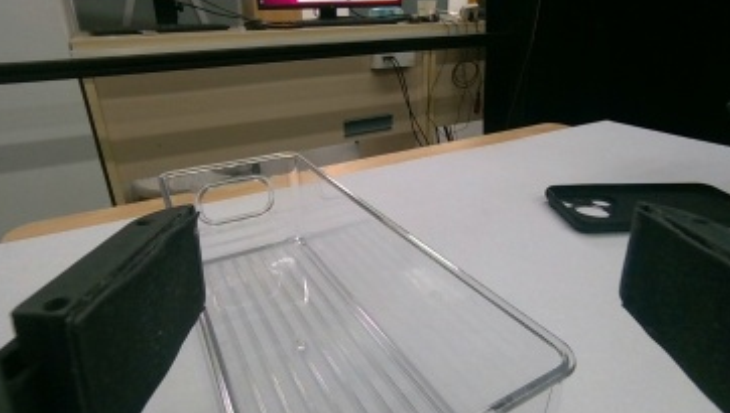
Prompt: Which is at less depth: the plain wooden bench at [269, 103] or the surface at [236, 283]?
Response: the surface at [236, 283]

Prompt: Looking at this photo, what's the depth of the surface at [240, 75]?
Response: approx. 137.8 centimetres

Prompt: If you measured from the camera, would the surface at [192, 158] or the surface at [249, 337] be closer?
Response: the surface at [249, 337]

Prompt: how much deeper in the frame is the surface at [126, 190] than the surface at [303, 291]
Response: approx. 105.5 centimetres

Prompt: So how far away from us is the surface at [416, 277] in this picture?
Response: approx. 20.6 centimetres

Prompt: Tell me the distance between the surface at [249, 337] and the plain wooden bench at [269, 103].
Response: approx. 129.7 centimetres

